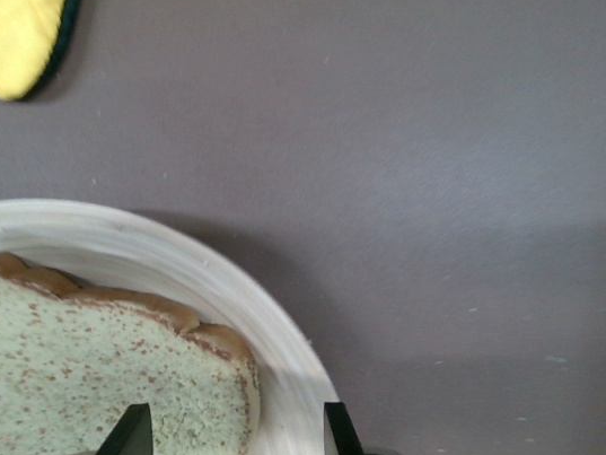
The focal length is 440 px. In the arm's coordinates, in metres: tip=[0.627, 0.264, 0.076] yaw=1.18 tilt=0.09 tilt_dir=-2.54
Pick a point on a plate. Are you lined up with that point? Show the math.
Plate: pixel (108, 246)
Going straight down, the gripper lands at: (246, 390)
Error right in the picture ≈ -0.066 m
Error up in the picture ≈ 0.065 m
Picture right, in the arm's axes = (cos(yaw), sin(yaw)) = (cos(1.18), sin(1.18)) = (0.381, 0.925)
Picture up, in the arm's axes = (-sin(yaw), cos(yaw)) = (-0.925, 0.381)
Move = error right * picture right + error up * picture up = -0.066 * (0.381, 0.925) + 0.065 * (-0.925, 0.381) = (-0.085, -0.036) m
Goal = tip + move = (0.627, 0.264) + (-0.085, -0.036) = (0.542, 0.228) m
Length of the move = sqrt((-0.085)^2 + (-0.036)^2) = 0.092 m
Lined up (within 0.02 m)? 0.092 >= 0.02, so no
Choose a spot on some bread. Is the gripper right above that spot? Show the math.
Bread: pixel (68, 353)
Going straight down, the gripper lands at: (246, 390)
Error right in the picture ≈ -0.084 m
Error up in the picture ≈ 0.015 m
Picture right, in the arm's axes = (cos(yaw), sin(yaw)) = (cos(1.18), sin(1.18)) = (0.381, 0.925)
Picture up, in the arm's axes = (-sin(yaw), cos(yaw)) = (-0.925, 0.381)
Move = error right * picture right + error up * picture up = -0.084 * (0.381, 0.925) + 0.015 * (-0.925, 0.381) = (-0.046, -0.072) m
Goal = tip + move = (0.627, 0.264) + (-0.046, -0.072) = (0.581, 0.192) m
Length of the move = sqrt((-0.046)^2 + (-0.072)^2) = 0.085 m
Lined up (within 0.02 m)? 0.085 >= 0.02, so no
